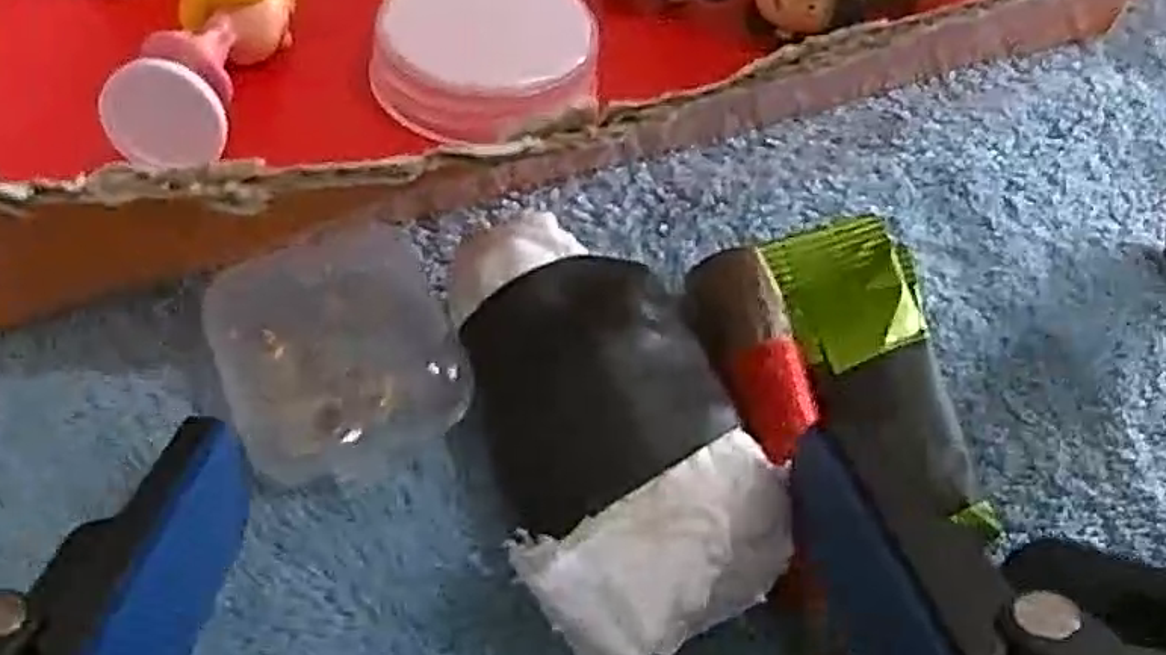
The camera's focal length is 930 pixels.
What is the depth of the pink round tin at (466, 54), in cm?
15.1
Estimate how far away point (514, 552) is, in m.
0.111
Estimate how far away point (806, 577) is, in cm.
10.9
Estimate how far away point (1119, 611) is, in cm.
9.3
